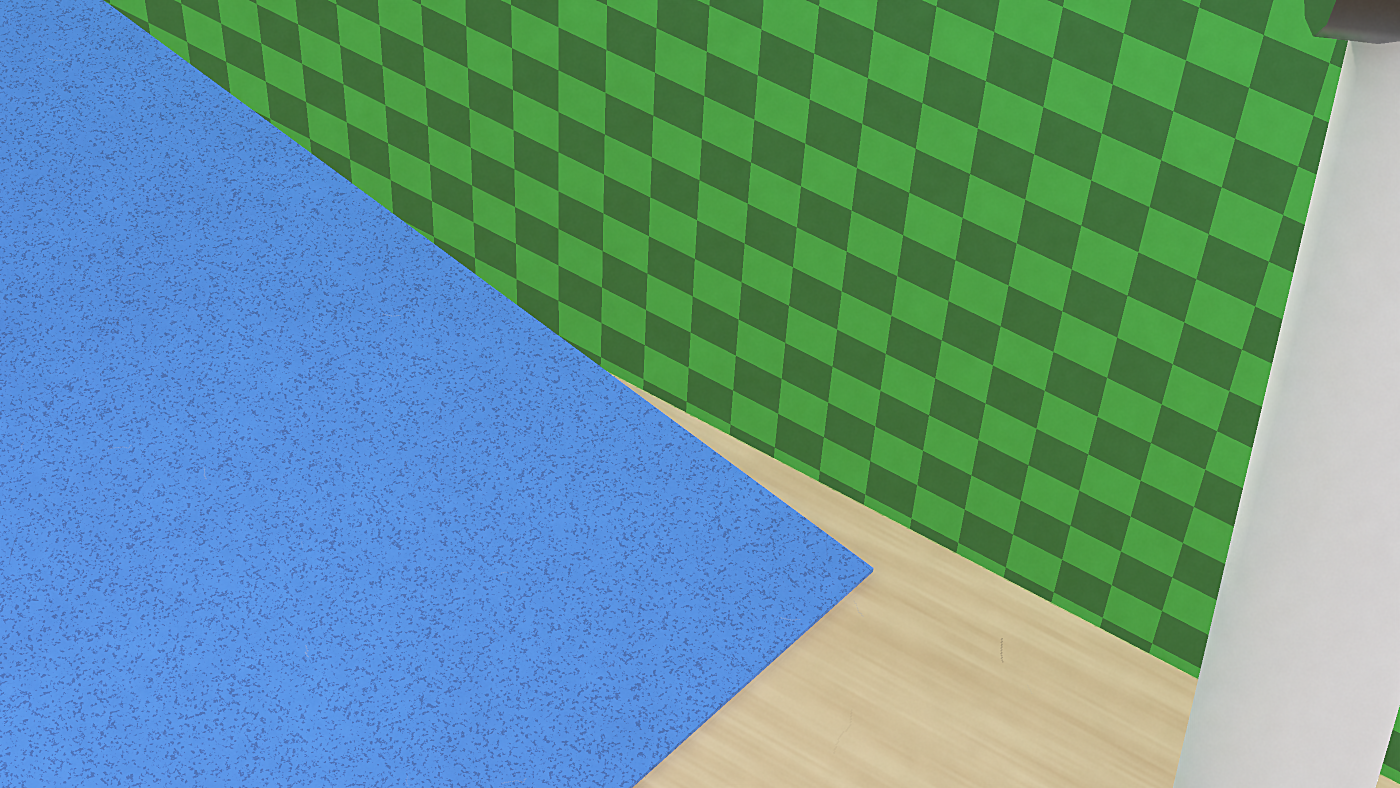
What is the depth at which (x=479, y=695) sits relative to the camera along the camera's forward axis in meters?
0.966

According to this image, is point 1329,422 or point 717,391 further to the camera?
point 717,391

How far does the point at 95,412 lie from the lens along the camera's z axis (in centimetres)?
104.8

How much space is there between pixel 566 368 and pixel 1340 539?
47.1 centimetres

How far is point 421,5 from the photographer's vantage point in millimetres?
1580

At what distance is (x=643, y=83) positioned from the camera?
1510 mm

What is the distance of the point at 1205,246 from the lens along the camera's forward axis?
4.400 feet

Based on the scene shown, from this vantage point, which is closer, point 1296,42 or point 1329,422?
point 1329,422

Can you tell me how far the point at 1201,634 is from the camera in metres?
1.552

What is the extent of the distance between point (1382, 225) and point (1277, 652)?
5.18 inches

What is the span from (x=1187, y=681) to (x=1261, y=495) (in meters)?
0.325

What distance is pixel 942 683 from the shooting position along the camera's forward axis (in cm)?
98.1

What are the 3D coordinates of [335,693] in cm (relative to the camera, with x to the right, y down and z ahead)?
(-13.7, 11.3, 96.4)

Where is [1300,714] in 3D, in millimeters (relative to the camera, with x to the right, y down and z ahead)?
(163, 87, 693)

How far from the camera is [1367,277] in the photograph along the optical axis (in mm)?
623

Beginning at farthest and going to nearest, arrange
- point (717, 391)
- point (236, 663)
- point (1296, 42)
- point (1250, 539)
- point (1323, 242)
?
point (717, 391) → point (1296, 42) → point (236, 663) → point (1250, 539) → point (1323, 242)

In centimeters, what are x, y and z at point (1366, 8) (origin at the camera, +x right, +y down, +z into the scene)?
(15.1, -8.7, 57.8)

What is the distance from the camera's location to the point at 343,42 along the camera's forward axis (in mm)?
1651

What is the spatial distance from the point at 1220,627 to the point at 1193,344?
70.4 cm

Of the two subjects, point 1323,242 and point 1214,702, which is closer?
point 1323,242

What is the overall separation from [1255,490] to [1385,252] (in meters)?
0.087

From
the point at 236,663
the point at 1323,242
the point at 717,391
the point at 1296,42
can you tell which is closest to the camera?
the point at 1323,242
